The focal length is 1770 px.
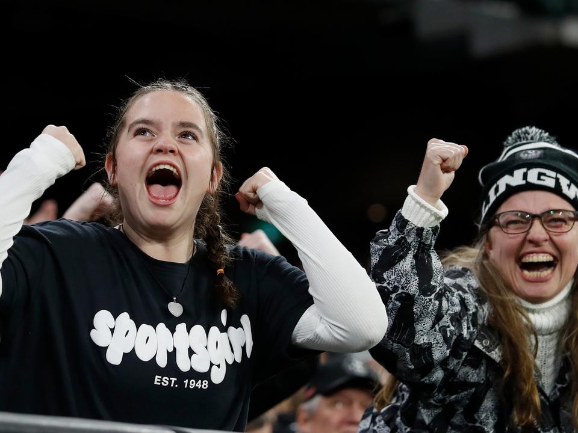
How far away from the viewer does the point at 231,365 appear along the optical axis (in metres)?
3.86

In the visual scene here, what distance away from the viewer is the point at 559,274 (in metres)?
4.77

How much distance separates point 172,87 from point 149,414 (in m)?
0.98

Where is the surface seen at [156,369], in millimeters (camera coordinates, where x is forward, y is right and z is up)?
(3608, -269, -312)

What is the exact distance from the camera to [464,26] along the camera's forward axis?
19057mm

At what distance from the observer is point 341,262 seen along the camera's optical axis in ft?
12.9

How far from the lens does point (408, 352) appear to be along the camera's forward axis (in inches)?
169

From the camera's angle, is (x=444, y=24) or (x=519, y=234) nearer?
(x=519, y=234)

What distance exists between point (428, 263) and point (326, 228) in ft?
1.23

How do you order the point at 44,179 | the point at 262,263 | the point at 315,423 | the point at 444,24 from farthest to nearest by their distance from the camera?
the point at 444,24
the point at 315,423
the point at 262,263
the point at 44,179

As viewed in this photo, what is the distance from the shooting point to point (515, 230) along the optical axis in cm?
478

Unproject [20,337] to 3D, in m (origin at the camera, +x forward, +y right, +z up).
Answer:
(3.53, -0.54, -0.24)

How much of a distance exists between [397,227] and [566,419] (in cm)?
76

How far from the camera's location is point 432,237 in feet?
13.9

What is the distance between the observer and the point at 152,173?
13.1 ft

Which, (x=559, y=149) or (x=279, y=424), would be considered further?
(x=279, y=424)

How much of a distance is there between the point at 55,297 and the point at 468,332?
1.29m

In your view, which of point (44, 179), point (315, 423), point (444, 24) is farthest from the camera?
point (444, 24)

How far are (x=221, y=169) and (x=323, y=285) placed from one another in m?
0.61

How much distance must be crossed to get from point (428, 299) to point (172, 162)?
0.75 metres

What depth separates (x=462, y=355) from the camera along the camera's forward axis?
14.7ft

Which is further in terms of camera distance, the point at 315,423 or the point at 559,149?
the point at 315,423

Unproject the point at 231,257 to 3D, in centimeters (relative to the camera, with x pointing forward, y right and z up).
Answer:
(421, -14, -10)
